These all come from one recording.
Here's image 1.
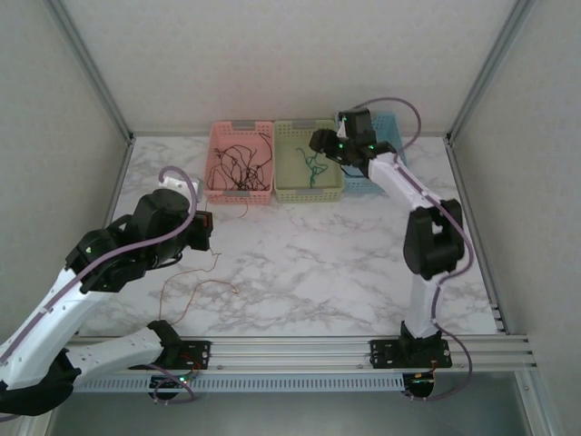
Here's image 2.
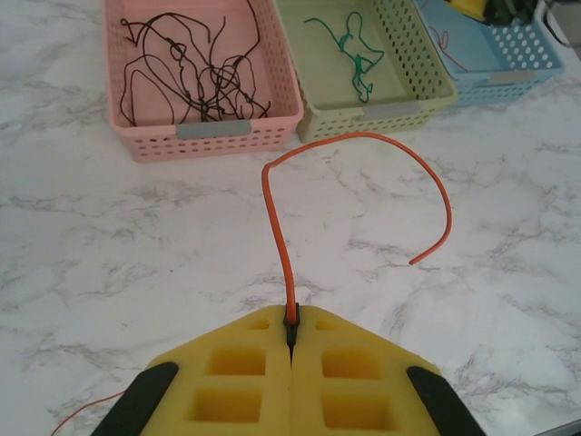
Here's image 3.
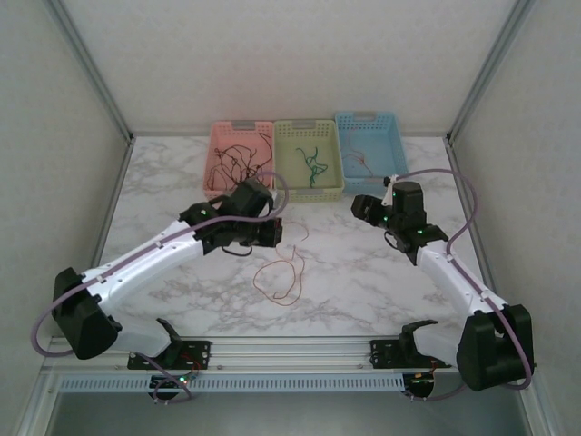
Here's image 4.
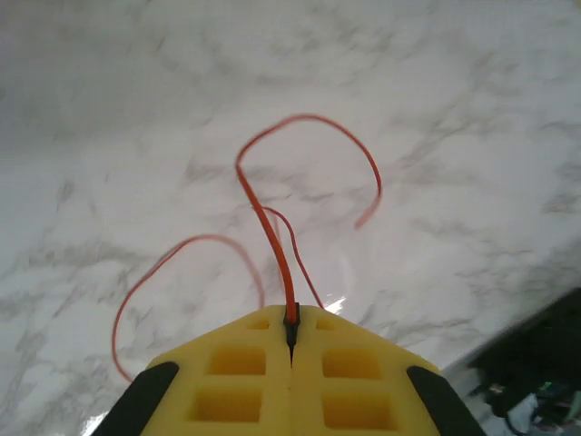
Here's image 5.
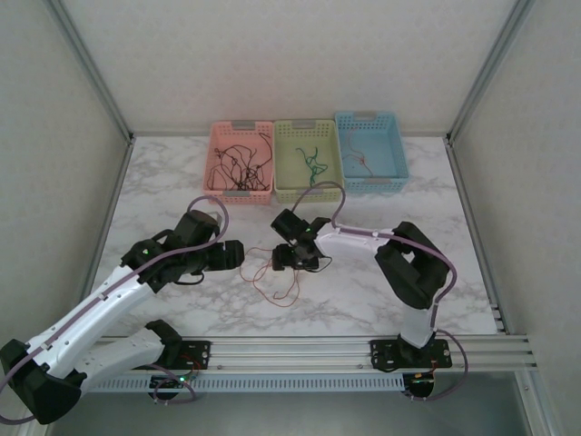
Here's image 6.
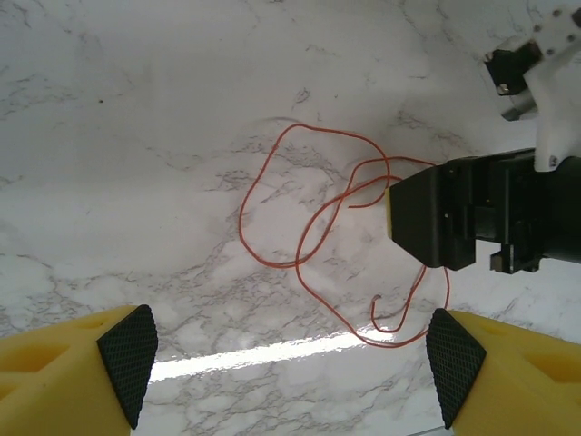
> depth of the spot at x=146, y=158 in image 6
23.1 centimetres or so.
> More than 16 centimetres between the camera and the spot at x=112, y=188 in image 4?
Yep.
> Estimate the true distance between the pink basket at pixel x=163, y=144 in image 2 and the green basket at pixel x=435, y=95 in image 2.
~36.9 centimetres
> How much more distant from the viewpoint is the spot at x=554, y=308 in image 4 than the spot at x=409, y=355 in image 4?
I'd say 35.3 centimetres.
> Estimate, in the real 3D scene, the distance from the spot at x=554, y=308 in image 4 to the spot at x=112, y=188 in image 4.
Close to 49.3 centimetres.
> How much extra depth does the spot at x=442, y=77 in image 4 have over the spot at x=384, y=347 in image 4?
29.1 centimetres farther.
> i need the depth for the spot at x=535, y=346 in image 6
About 7.2 centimetres.
